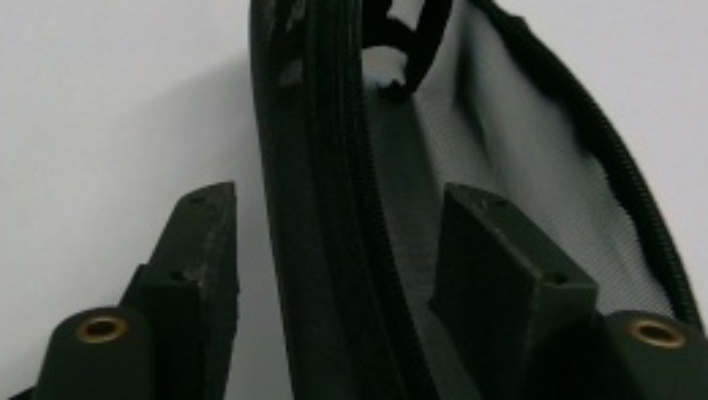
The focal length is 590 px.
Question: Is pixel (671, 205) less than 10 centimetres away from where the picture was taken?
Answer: no

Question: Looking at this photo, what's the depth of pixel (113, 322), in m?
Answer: 0.068

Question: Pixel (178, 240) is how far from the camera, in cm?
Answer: 8.2

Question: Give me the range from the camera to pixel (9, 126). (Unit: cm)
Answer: 19.4

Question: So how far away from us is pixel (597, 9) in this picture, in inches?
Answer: 10.6

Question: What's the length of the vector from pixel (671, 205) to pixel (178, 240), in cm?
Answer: 19.1

